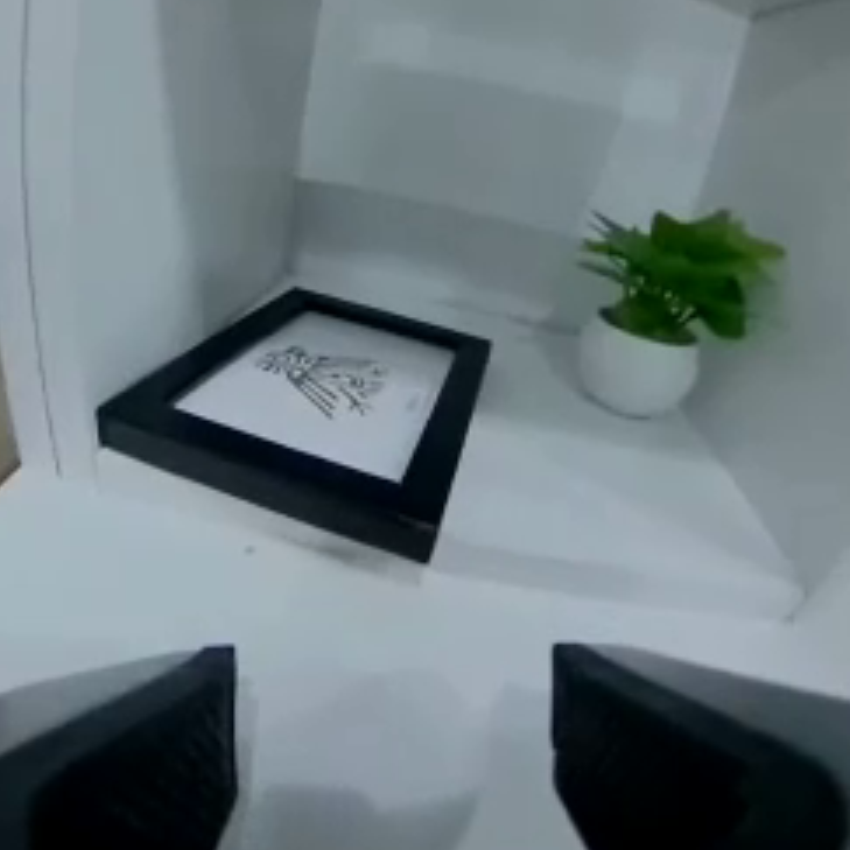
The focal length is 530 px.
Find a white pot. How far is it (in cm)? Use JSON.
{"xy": [634, 376], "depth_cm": 23.3}
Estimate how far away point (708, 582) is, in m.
0.158
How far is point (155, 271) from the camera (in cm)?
17.3
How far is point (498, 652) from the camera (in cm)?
13.2
